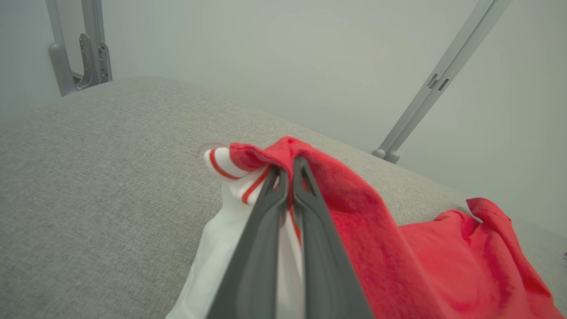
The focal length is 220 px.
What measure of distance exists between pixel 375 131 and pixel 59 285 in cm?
69.9

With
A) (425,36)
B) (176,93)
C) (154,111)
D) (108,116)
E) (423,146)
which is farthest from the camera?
(423,146)

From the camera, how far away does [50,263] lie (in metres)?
0.128

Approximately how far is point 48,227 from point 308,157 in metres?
0.189

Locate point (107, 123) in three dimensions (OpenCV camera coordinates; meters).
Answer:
(-0.199, -0.032, 0.241)

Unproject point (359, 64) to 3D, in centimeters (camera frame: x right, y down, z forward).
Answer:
(20.2, -23.0, 57.0)

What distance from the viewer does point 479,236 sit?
255 mm

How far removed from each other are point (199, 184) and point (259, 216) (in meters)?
0.157

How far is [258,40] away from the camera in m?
0.583

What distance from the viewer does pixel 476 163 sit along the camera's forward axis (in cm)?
67.1

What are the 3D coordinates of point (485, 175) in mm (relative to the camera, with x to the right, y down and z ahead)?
(663, 78, 689)

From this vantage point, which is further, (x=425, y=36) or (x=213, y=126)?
(x=425, y=36)

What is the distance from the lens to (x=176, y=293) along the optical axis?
138 mm

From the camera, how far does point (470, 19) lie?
47.6 centimetres

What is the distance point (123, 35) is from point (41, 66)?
0.224 meters

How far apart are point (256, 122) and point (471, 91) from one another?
0.602 m

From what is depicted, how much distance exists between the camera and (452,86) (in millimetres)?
567

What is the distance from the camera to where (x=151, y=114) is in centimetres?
27.4

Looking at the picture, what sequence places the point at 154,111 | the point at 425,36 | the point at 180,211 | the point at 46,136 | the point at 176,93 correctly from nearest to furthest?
the point at 180,211, the point at 46,136, the point at 154,111, the point at 176,93, the point at 425,36

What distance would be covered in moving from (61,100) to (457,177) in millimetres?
987

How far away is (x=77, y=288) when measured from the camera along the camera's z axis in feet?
0.408

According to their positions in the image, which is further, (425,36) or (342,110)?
(342,110)

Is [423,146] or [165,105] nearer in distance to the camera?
[165,105]
